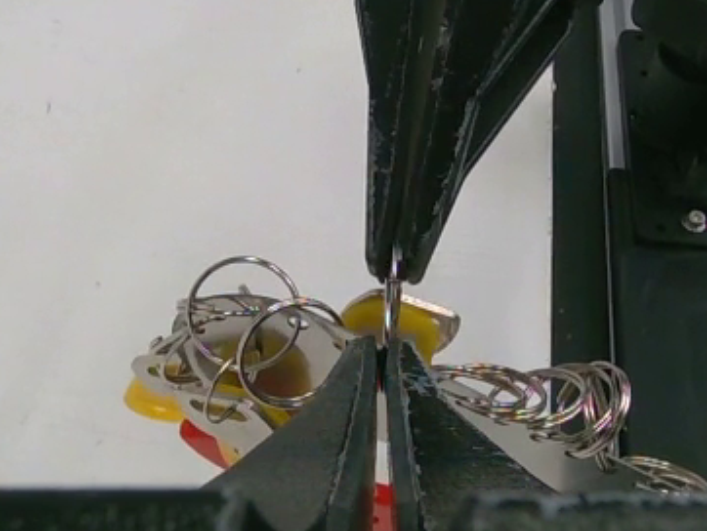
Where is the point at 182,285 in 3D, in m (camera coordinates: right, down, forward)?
(-0.098, 0.012, 0.445)

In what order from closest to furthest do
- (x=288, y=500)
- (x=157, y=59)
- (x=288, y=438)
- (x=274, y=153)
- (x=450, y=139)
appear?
(x=288, y=500), (x=288, y=438), (x=450, y=139), (x=274, y=153), (x=157, y=59)

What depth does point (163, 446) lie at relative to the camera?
15.19 inches

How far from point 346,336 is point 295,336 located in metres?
0.01

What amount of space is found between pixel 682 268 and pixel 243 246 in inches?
10.19

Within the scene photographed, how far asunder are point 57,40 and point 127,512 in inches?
24.16

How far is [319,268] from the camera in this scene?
450 millimetres

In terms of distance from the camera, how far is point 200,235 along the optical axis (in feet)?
1.53

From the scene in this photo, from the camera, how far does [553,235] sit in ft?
1.53

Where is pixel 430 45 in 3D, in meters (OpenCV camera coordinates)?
(0.014, -0.041, 0.143)

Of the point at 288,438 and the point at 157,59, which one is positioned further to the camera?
the point at 157,59

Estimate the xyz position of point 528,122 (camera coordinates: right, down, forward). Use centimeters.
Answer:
(12.0, -9.8, 52.2)

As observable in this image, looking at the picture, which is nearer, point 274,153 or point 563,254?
point 563,254

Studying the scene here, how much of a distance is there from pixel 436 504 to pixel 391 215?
0.297ft

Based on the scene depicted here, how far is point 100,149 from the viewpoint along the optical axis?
0.51 m

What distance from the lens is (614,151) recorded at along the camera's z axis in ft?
1.63

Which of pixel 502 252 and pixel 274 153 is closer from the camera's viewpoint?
pixel 502 252

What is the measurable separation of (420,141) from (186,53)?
0.46 meters

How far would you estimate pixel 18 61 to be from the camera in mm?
569

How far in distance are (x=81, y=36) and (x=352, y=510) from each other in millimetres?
580

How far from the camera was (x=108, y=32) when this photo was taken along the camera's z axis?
58.7cm

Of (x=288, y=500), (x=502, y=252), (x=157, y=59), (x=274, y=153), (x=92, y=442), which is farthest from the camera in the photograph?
(x=157, y=59)

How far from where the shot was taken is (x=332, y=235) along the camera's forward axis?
46.5cm
